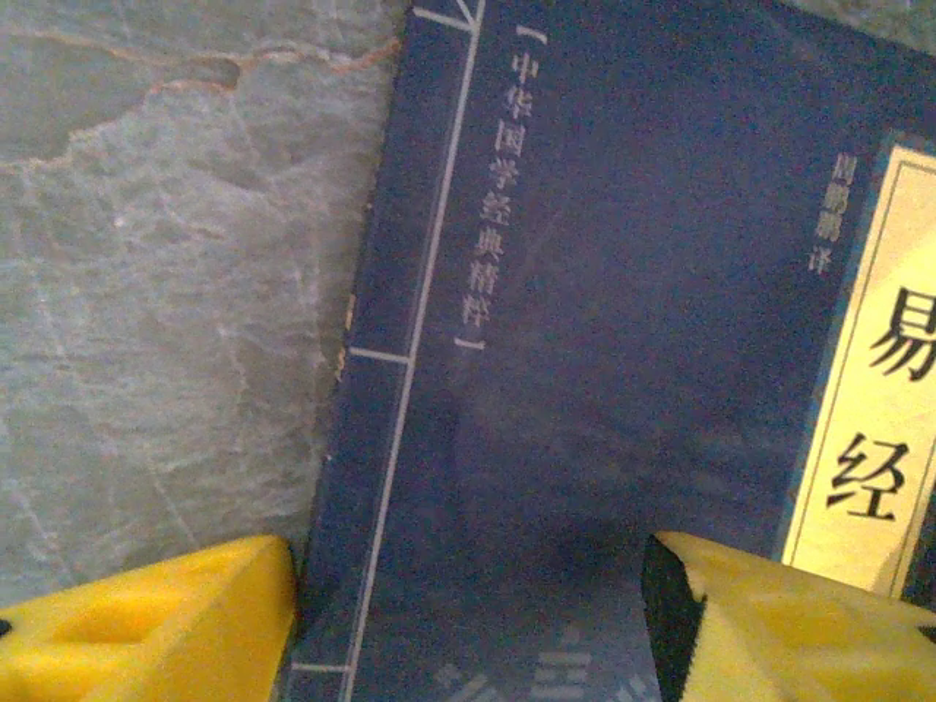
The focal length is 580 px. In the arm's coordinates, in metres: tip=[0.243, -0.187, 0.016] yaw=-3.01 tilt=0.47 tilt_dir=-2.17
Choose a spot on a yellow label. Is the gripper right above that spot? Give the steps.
Yellow label: pixel (869, 474)
Spot straight below the gripper: (462, 557)
Gap right in the picture ≈ 0.085 m
Gap up in the picture ≈ 0.005 m
Picture right, in the arm's axes = (cos(yaw), sin(yaw)) = (cos(-3.01), sin(-3.01)) = (-0.991, -0.131)
Picture up, in the arm's axes = (-sin(yaw), cos(yaw)) = (0.131, -0.991)
Move = gap right · picture right + gap up · picture up = 0.085 · (-0.991, -0.131) + 0.005 · (0.131, -0.991) = (-0.084, -0.016) m
Target = tip + move = (0.243, -0.187) + (-0.084, -0.016) = (0.159, -0.203) m
Length of the move = √((-0.084)² + (-0.016)²) = 0.086 m
Lined up (within 0.02 m)? 0.086 ≥ 0.02, so no
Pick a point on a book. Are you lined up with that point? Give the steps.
Book: pixel (641, 310)
Spot straight below the gripper: (462, 557)
Gap right in the picture ≈ 0.033 m
Gap up in the picture ≈ 0.040 m
Picture right, in the arm's axes = (cos(yaw), sin(yaw)) = (cos(-3.01), sin(-3.01)) = (-0.991, -0.131)
Picture up, in the arm's axes = (-sin(yaw), cos(yaw)) = (0.131, -0.991)
Move = gap right · picture right + gap up · picture up = 0.033 · (-0.991, -0.131) + 0.040 · (0.131, -0.991) = (-0.027, -0.044) m
Target = tip + move = (0.243, -0.187) + (-0.027, -0.044) = (0.216, -0.231) m
Length of the move = √((-0.027)² + (-0.044)²) = 0.052 m
Lined up (within 0.02 m)? 0.052 ≥ 0.02, so no
